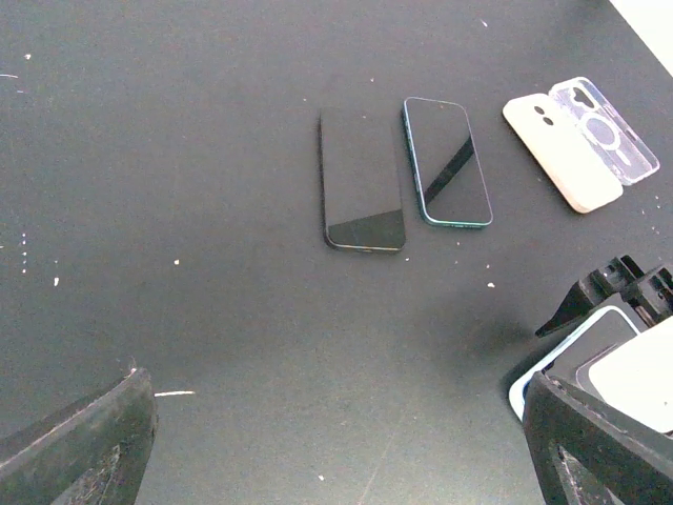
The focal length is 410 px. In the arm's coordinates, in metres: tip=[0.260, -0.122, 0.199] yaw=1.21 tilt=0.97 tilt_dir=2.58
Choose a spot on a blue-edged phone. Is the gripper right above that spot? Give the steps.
Blue-edged phone: pixel (452, 194)
Going straight down, the gripper lands at: (257, 447)
Gap right in the image ~ 0.157 m
Gap up in the image ~ 0.218 m
Image right, in the arm's axes = (cos(yaw), sin(yaw)) = (cos(1.21), sin(1.21)) = (0.353, 0.936)
Image up, in the arm's axes = (-sin(yaw), cos(yaw)) = (-0.936, 0.353)
Move = gap right * image right + gap up * image up = 0.157 * (0.353, 0.936) + 0.218 * (-0.936, 0.353) = (-0.149, 0.224) m
New position = tip + move = (0.260, -0.122) + (-0.149, 0.224) = (0.111, 0.102) m
Length of the move = sqrt((-0.149)**2 + 0.224**2) = 0.269 m
Lined up (within 0.02 m)? 0.269 >= 0.02, so no
